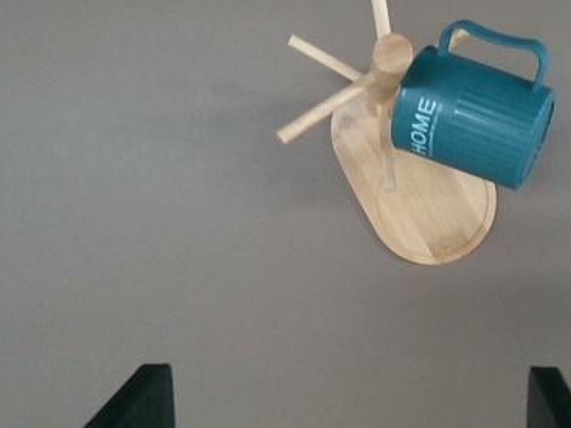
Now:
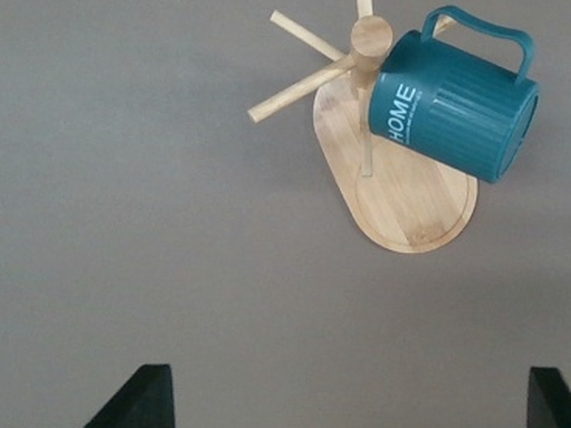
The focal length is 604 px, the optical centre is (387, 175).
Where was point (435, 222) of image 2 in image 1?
[456, 232]
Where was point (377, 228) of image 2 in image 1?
[401, 241]
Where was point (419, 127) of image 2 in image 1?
[441, 139]
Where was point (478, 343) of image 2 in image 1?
[507, 349]
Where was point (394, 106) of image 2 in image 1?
[416, 119]
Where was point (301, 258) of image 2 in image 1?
[328, 275]
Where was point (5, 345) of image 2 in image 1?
[43, 376]
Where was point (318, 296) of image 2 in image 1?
[346, 312]
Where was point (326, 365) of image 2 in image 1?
[358, 379]
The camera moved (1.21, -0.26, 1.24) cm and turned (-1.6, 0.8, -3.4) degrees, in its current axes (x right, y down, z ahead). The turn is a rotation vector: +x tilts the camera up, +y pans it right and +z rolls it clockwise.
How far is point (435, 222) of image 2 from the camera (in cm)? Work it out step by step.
Same point in image 1: (456, 232)
Lens distortion: small
Corrected for the turn = (456, 232) rotated by (1.6, -0.8, 3.4) degrees = (444, 219)
Disparity in x = 444 - 435 = 9 px, too small to triangulate
Depth ≈ 64.0 cm
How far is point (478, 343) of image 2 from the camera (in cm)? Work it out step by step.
Same point in image 1: (507, 349)
Lens distortion: small
Corrected for the turn = (507, 349) rotated by (1.6, -0.8, 3.4) degrees = (487, 337)
Disparity in x = 487 - 478 = 9 px, too small to triangulate
Depth ≈ 65.7 cm
